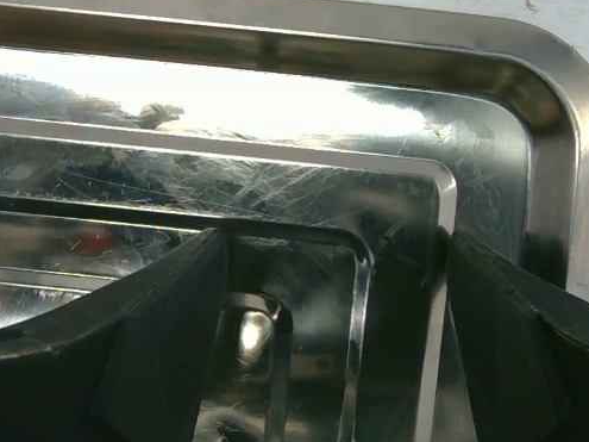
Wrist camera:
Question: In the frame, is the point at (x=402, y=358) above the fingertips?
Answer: no

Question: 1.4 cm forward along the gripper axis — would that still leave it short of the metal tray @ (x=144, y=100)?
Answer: yes

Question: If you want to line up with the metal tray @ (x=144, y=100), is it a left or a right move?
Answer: left

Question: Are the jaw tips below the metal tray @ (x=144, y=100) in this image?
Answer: yes

